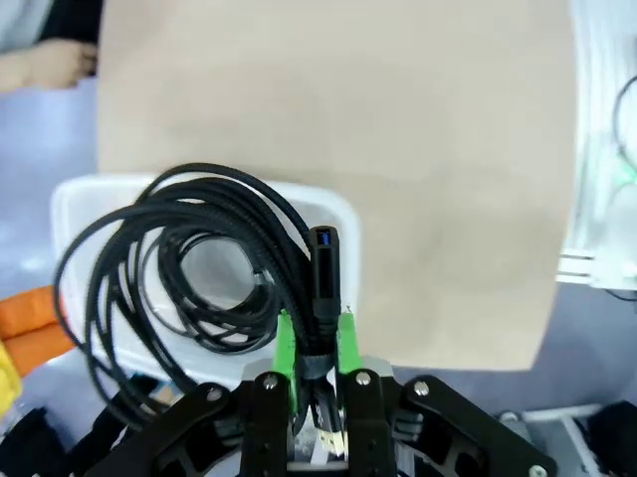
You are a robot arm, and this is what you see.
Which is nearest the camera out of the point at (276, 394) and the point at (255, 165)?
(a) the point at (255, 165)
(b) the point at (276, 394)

(b) the point at (276, 394)

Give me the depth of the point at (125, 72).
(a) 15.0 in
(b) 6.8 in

(a) 15.0 in

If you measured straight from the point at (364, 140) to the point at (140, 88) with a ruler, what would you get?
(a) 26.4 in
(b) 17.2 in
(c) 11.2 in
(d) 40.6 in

(c) 11.2 in

